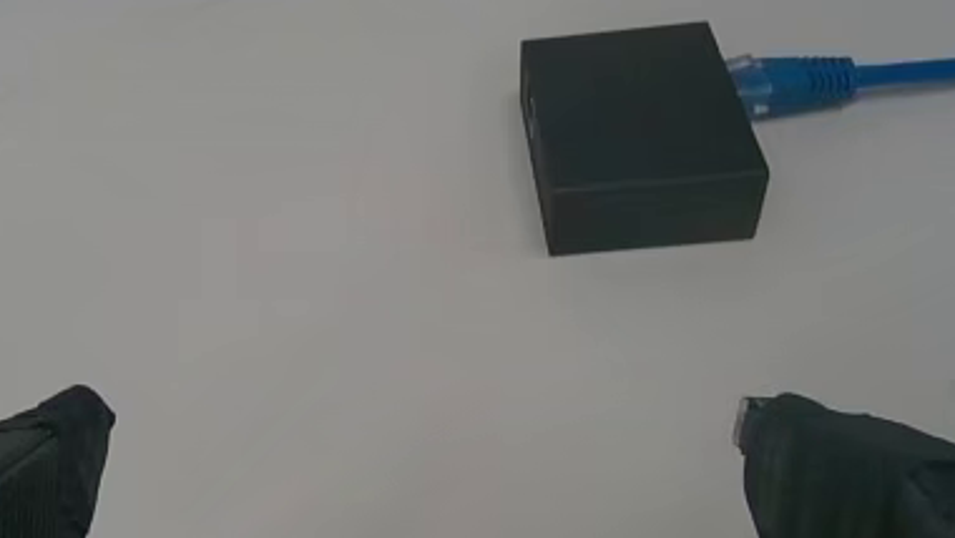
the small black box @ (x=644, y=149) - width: 44 mm
